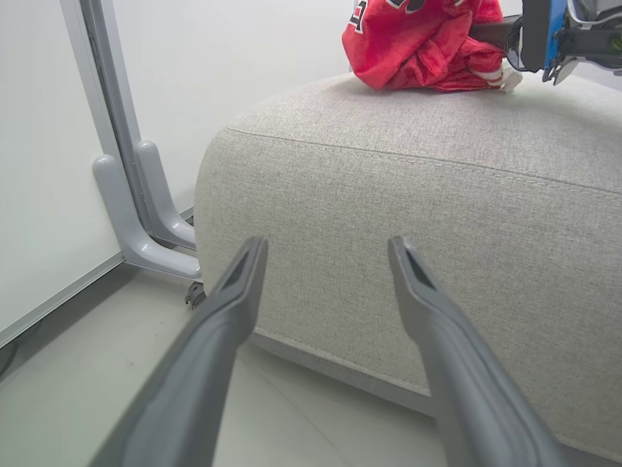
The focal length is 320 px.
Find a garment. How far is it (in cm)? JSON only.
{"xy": [413, 49], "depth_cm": 28.4}
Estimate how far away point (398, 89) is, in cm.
31.8
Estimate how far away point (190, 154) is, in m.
0.641
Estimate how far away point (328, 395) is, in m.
0.423
